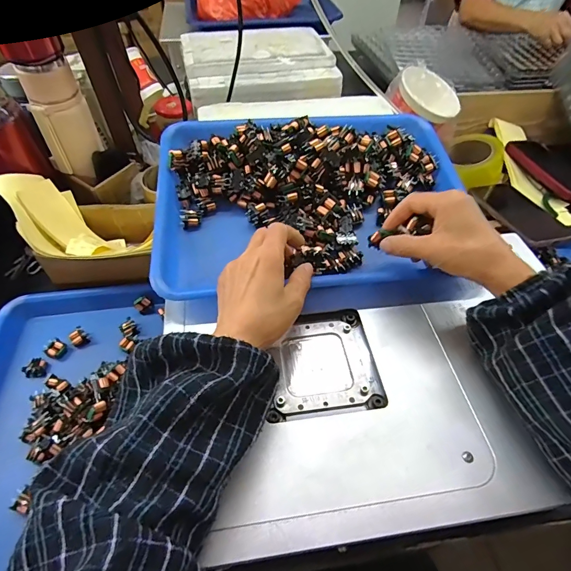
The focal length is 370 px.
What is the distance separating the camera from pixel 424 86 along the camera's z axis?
65.9 cm

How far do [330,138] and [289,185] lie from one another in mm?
74

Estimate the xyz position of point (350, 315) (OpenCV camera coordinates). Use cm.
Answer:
(6.1, 2.8, 35.1)

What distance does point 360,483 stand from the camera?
0.253 m

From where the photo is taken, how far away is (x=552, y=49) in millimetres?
1025

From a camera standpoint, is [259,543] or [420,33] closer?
[259,543]

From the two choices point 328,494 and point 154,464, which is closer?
point 154,464

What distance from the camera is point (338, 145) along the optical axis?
41.5 cm

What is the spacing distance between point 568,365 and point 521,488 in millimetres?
89

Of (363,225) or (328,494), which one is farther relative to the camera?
(363,225)

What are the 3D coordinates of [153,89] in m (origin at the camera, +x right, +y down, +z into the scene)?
(-0.247, -0.369, 0.699)

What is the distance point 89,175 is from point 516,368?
0.609 m

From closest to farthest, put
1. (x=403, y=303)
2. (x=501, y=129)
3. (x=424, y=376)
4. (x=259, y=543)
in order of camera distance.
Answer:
(x=259, y=543) < (x=424, y=376) < (x=403, y=303) < (x=501, y=129)

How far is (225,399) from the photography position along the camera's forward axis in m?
0.236

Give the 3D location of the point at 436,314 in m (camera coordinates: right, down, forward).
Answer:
(0.141, 0.027, 0.346)

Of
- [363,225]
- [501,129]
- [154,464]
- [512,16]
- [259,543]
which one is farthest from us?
[512,16]

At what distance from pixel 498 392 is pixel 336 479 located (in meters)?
0.146

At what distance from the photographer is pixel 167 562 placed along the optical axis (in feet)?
0.589

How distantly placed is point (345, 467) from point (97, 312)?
1.271 ft

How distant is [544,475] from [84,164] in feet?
2.145

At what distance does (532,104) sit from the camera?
770 millimetres

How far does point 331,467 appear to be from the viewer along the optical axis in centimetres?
26.0

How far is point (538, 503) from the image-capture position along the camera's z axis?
24.4cm
